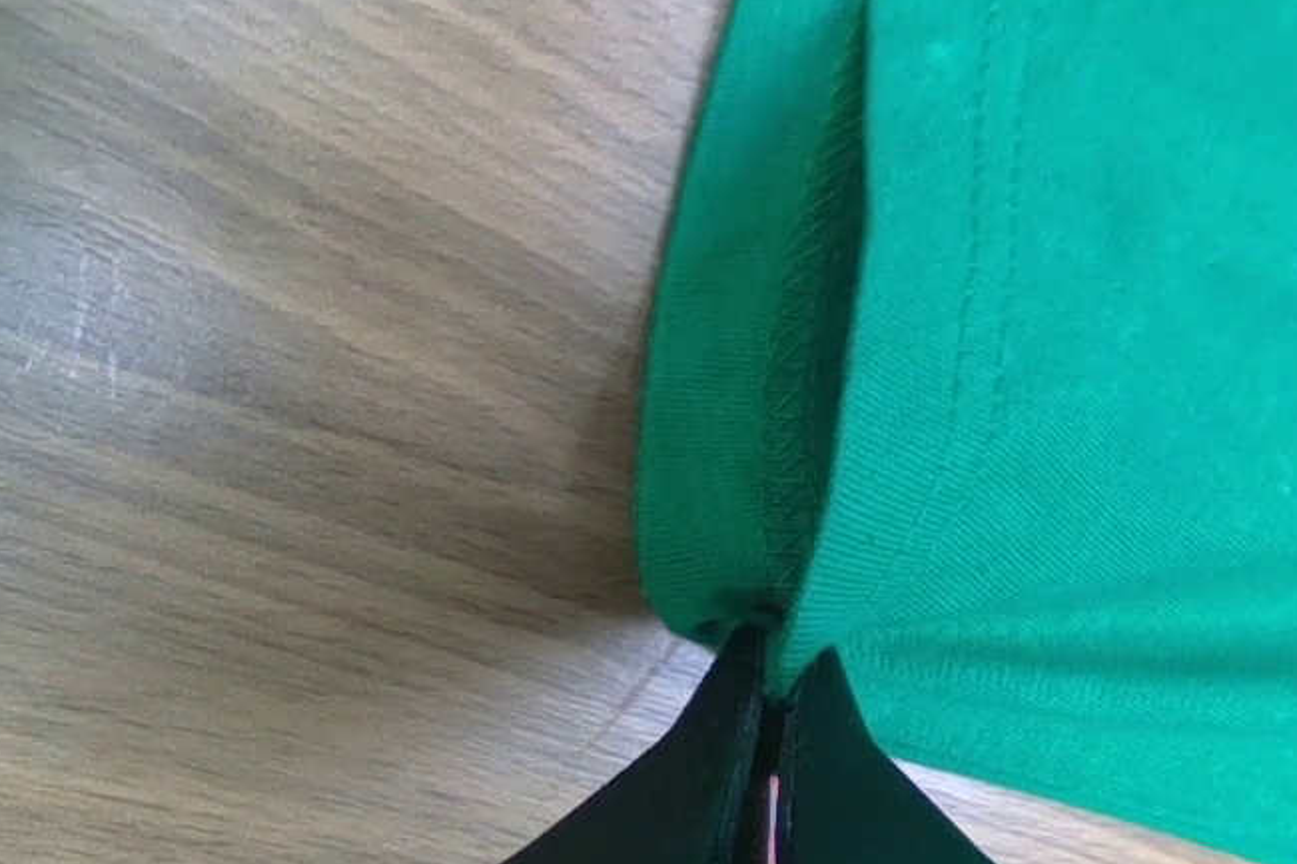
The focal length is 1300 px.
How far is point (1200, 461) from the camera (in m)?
0.174
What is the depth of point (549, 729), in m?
0.159
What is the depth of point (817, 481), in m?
0.160
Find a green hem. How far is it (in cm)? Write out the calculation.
Location: (751, 366)
Endpoints: (679, 181), (860, 212)
Apparent size = sqrt((860 - 679)^2 + (212 - 181)^2) = 184 px
Actual size ≈ 2.1 cm
Distance = focal length * actual size / apparent size = 1300 * 2.1 / 184 = 14.8 cm
